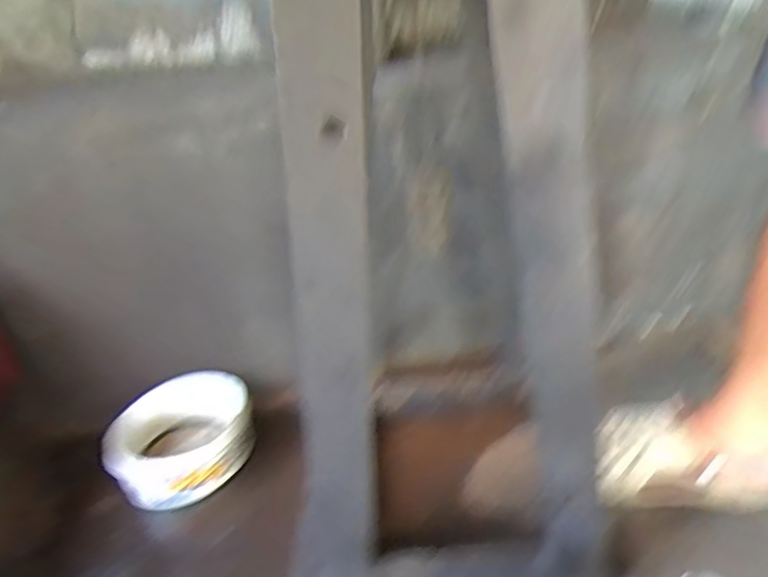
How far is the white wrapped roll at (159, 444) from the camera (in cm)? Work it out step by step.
Edges: (102, 440), (255, 440)
Actual span ≈ 25.2 cm
Span in pixels = 255 − 102 = 153 px
Focal length ≈ 580 px
Distance = focal length × actual span ÷ span in pixels = 580 × 25.2 ÷ 153 = 95.5 cm
